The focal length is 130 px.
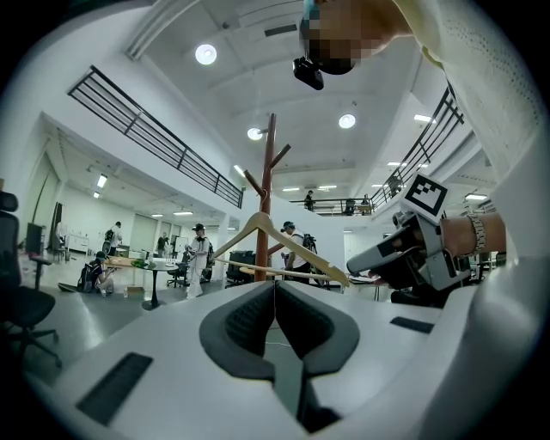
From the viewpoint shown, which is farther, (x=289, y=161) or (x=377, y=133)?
(x=289, y=161)

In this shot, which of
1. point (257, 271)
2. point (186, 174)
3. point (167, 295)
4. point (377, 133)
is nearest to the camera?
point (257, 271)

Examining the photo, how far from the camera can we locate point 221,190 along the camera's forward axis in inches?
192.23

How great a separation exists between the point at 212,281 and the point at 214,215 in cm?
258.1

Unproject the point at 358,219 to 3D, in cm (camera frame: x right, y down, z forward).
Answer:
(417.3, 6.9, 580.3)

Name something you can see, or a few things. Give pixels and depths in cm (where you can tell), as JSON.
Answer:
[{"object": "stand", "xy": [268, 171], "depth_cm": 41.3}, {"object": "hanger", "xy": [276, 237]}]

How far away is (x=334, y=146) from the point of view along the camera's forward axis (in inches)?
214.63

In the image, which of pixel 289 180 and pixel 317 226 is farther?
pixel 289 180

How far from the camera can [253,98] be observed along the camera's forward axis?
3.55m

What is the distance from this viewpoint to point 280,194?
9.53 metres

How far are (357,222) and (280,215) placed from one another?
3920 millimetres

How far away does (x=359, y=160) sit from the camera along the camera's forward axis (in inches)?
237.47

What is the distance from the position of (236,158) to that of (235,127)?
1.79 meters

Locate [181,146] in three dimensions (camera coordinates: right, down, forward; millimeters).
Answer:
(-2688, -2078, 3007)

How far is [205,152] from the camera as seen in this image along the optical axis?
4009 mm

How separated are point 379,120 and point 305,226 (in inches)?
209.08

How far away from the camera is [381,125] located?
3.77m

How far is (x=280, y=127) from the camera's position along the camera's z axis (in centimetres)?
474.1
